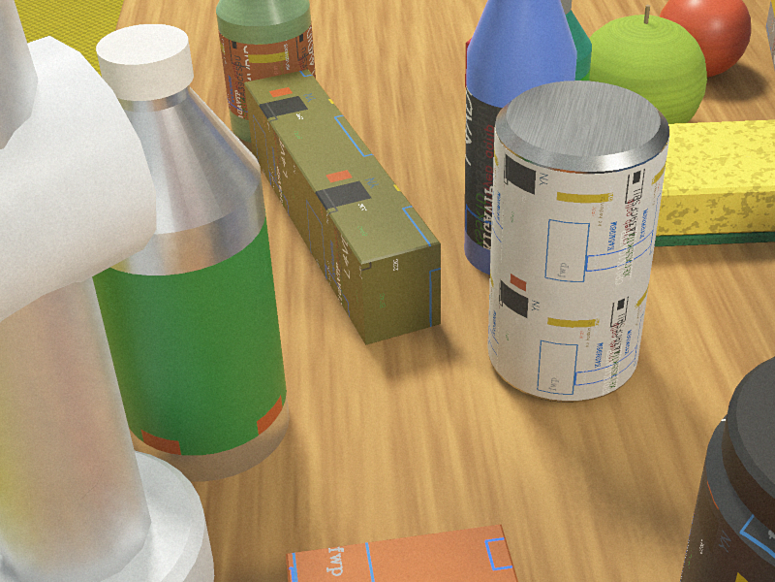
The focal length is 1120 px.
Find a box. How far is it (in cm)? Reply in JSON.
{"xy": [345, 208], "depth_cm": 51.6}
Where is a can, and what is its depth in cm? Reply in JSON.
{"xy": [573, 237], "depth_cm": 42.1}
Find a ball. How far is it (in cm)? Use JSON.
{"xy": [714, 29], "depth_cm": 66.5}
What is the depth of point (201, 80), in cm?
72.2
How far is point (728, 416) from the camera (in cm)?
30.7
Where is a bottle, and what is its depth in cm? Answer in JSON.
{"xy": [192, 275], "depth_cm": 38.8}
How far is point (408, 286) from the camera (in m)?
0.50
